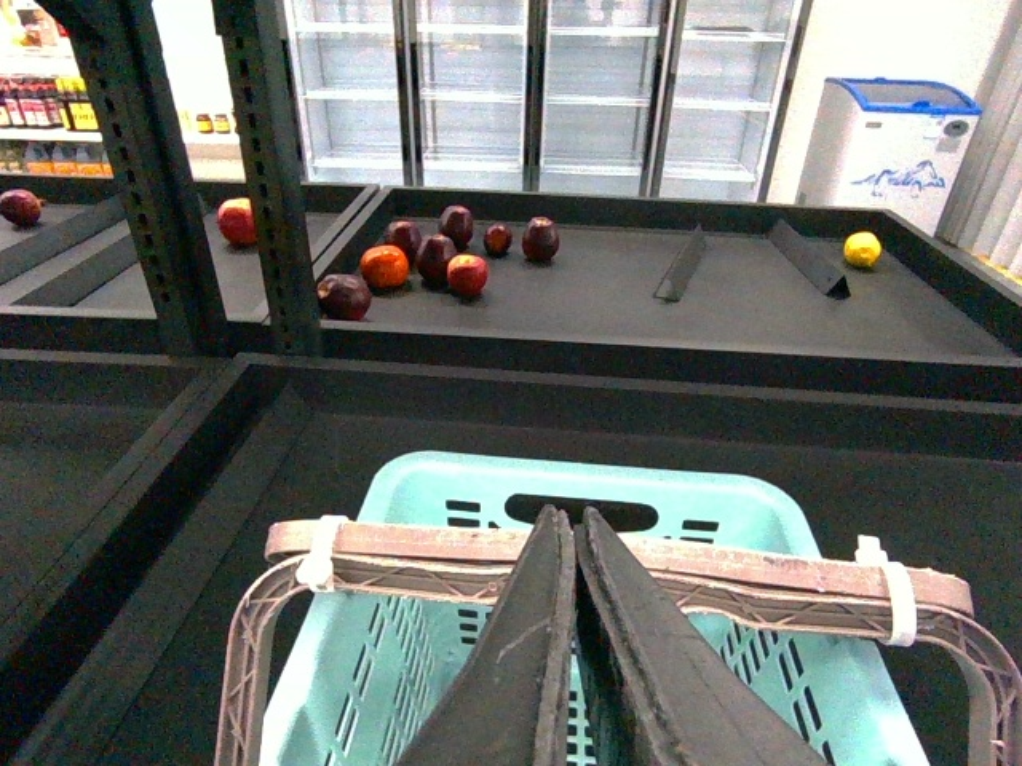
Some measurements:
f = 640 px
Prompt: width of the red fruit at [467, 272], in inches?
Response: around 2.8 in

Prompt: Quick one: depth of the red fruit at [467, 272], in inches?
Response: around 44.9 in

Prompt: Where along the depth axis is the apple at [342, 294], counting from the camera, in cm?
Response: around 101.1 cm

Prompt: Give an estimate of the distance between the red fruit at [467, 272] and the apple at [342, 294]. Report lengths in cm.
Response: around 23.7 cm

